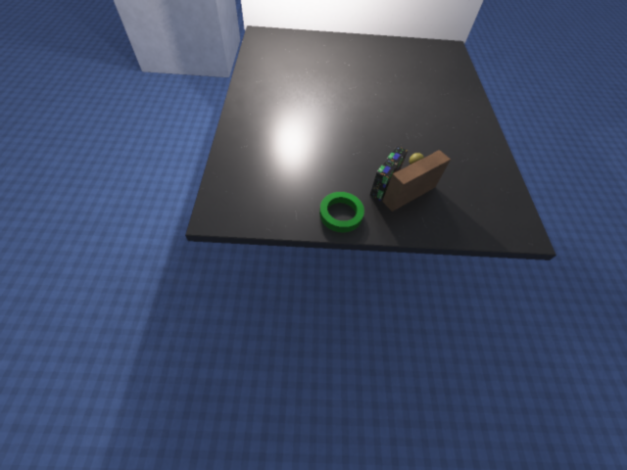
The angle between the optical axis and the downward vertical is 33 deg.
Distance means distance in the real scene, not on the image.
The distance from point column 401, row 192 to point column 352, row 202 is 0.124 meters.
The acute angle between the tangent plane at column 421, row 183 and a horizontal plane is 90 deg.
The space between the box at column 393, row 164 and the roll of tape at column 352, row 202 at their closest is 0.049 meters.
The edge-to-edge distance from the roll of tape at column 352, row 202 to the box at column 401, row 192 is 0.067 meters.
